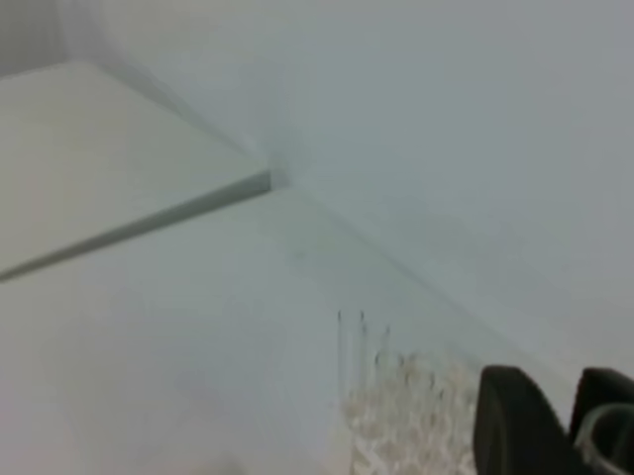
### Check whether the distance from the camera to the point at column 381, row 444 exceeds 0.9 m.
No.

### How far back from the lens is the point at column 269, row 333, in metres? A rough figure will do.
Roughly 0.52 m.

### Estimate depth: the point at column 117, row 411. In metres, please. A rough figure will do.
0.46 m from the camera.

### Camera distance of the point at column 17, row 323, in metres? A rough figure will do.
0.52 m or so.

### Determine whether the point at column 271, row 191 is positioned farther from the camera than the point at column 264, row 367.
Yes.

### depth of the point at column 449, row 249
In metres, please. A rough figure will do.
It's about 0.54 m away.

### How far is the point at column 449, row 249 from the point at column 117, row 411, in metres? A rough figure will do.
Approximately 0.31 m.

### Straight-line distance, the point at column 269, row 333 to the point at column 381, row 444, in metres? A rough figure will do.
Estimated: 0.14 m.

